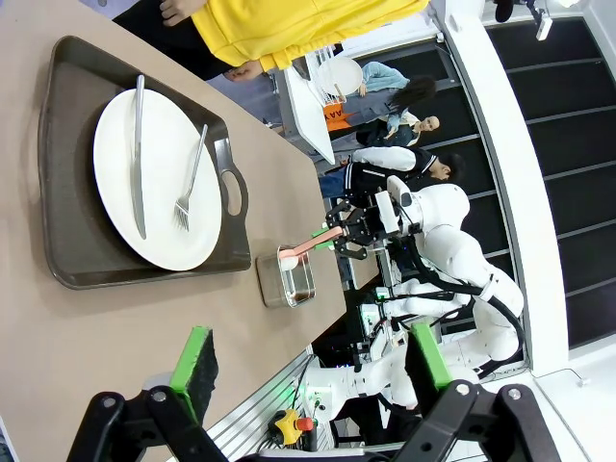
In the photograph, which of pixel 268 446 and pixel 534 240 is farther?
pixel 534 240

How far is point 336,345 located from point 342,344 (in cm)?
3.7

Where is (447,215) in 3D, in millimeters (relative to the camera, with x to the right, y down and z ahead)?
(301, -45, 711)

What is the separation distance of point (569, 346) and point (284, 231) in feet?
16.622

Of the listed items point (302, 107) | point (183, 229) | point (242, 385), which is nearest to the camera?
point (183, 229)

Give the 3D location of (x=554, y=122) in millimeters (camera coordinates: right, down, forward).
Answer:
(3378, -1547, 3741)

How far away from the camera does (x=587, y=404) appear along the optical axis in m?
2.544

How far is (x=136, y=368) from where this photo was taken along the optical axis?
0.338 metres

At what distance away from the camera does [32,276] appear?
245mm

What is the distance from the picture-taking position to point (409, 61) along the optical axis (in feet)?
14.775

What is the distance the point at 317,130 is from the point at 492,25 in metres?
4.309

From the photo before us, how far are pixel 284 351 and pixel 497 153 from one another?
4.355 m

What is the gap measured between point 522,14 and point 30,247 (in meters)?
5.691

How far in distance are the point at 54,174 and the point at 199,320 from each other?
0.919 ft

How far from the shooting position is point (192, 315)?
46.0cm

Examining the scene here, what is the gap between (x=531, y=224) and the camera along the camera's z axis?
12.786ft

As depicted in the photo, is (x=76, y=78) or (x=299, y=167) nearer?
(x=76, y=78)

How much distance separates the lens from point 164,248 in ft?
1.356

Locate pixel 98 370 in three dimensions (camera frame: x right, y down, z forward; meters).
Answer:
(-0.210, 0.135, 0.290)

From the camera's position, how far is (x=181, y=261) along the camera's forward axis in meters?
0.433

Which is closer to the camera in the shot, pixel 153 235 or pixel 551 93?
pixel 153 235

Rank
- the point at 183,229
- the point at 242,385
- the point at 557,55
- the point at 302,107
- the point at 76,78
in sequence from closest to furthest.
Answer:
the point at 76,78
the point at 183,229
the point at 242,385
the point at 302,107
the point at 557,55

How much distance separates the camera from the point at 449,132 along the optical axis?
176.36 inches
